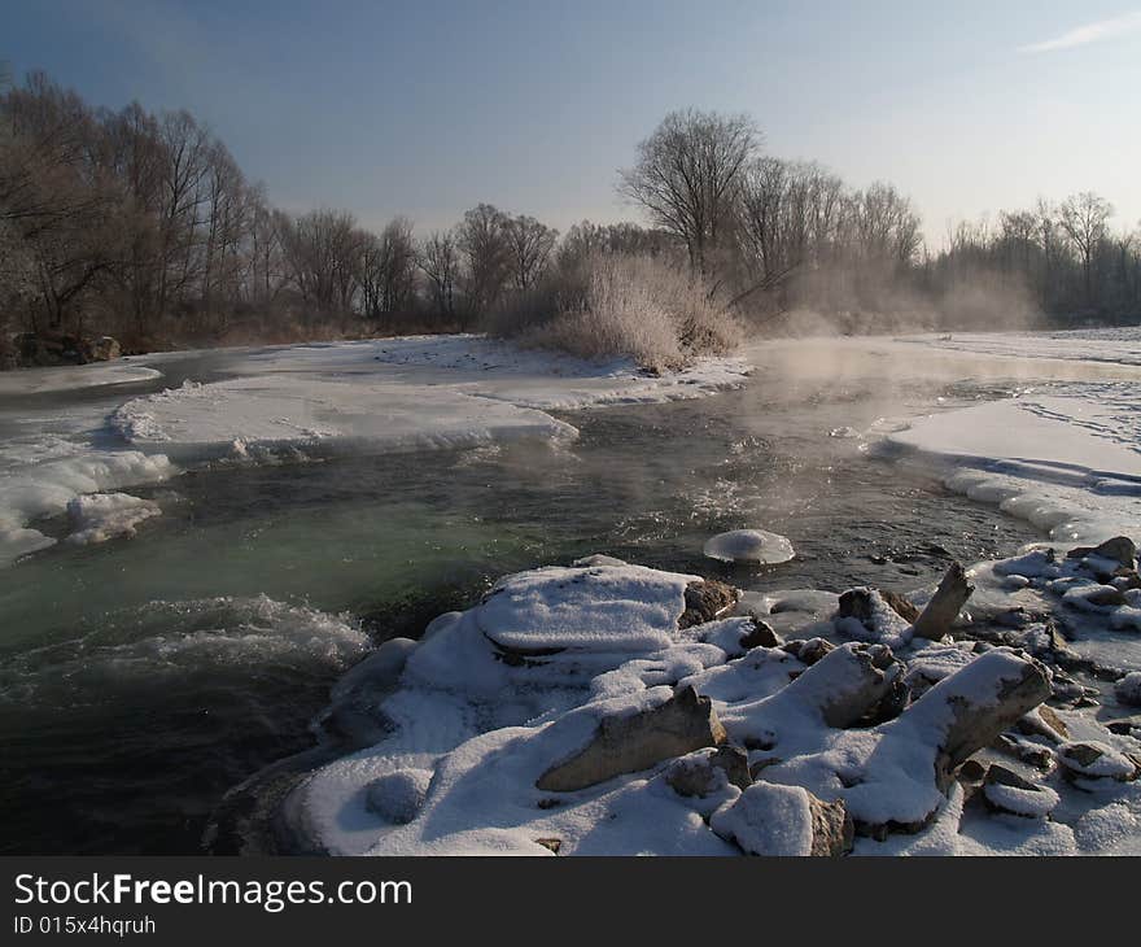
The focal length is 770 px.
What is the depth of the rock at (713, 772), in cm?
235.2
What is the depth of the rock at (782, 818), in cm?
212.1
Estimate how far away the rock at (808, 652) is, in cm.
331.6
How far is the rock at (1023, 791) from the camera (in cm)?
243.0
